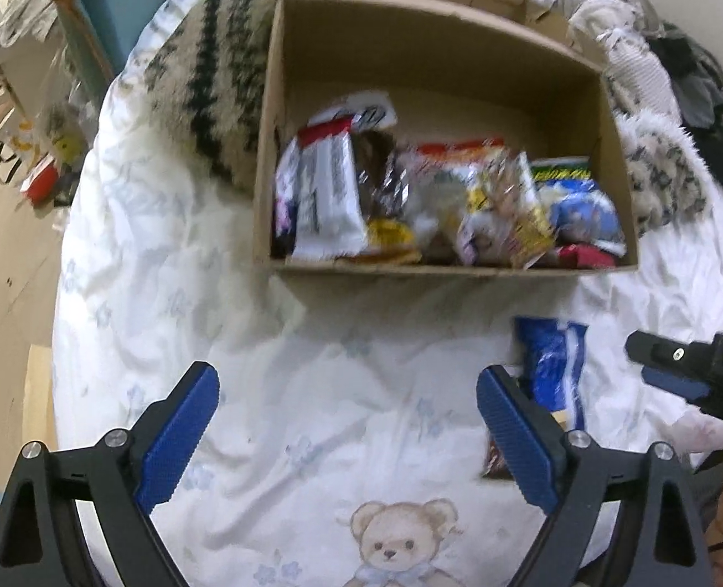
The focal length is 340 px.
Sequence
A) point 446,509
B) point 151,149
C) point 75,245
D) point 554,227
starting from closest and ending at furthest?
1. point 446,509
2. point 554,227
3. point 75,245
4. point 151,149

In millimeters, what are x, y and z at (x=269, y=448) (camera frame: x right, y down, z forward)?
(-58, 101, 200)

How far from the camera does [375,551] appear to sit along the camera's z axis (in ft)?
0.581

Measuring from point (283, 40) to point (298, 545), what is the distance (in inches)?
13.37

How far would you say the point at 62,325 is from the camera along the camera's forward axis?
0.208 metres

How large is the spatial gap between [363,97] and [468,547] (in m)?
0.362

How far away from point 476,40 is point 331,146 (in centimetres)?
15.0

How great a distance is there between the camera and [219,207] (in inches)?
10.20

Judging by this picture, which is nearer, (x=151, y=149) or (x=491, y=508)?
(x=491, y=508)

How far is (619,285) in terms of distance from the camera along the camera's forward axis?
281 mm

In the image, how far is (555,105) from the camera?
0.274 metres

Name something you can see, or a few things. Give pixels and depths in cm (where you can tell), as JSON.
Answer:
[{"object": "open cardboard box", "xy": [455, 273], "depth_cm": 17.9}, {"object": "blue snack packet", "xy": [552, 373], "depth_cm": 22.3}, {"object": "furry patterned blanket", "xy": [212, 79], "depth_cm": 22.1}, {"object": "small brown packet", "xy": [497, 464]}]

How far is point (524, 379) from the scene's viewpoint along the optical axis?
0.234 m

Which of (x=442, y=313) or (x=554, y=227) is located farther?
(x=442, y=313)

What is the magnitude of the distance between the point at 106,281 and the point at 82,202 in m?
0.125

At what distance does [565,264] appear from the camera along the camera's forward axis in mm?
208

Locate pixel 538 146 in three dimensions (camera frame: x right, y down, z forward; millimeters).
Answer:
(188, -150, 300)

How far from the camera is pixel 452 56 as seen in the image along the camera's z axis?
22.4 centimetres
